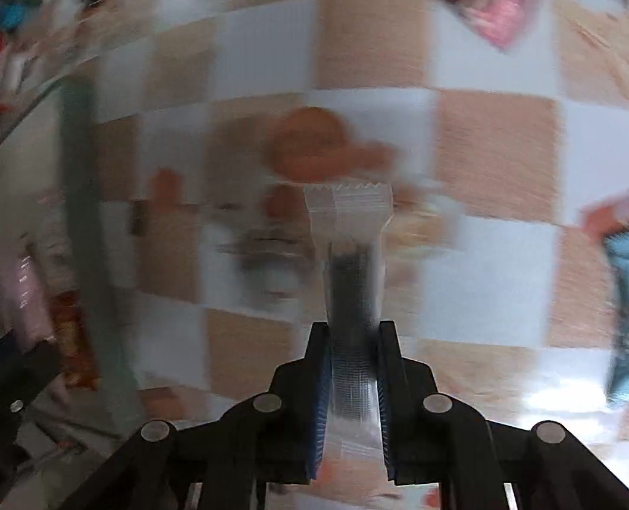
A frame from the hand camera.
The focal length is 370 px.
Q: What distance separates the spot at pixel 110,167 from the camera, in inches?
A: 11.5in
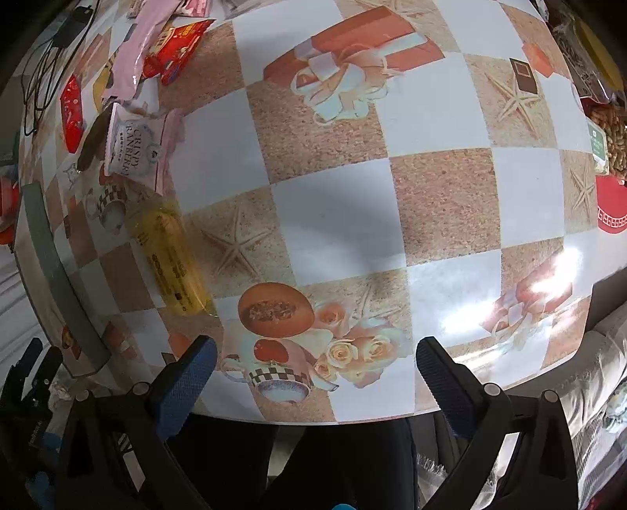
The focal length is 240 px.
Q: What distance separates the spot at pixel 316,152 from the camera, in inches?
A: 5.1in
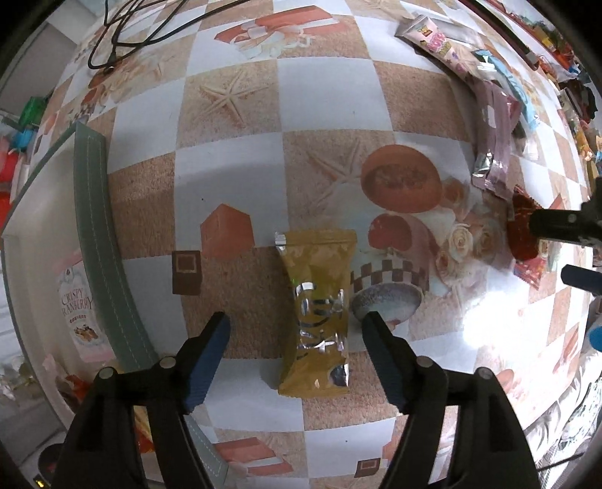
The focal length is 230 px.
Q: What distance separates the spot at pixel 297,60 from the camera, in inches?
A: 5.0in
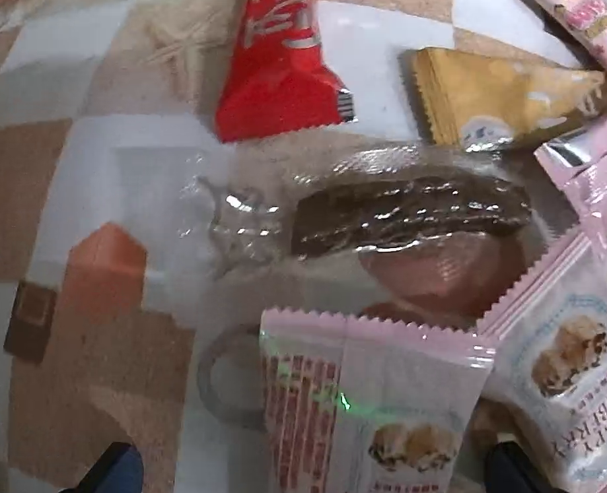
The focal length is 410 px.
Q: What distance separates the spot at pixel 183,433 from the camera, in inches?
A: 3.8in
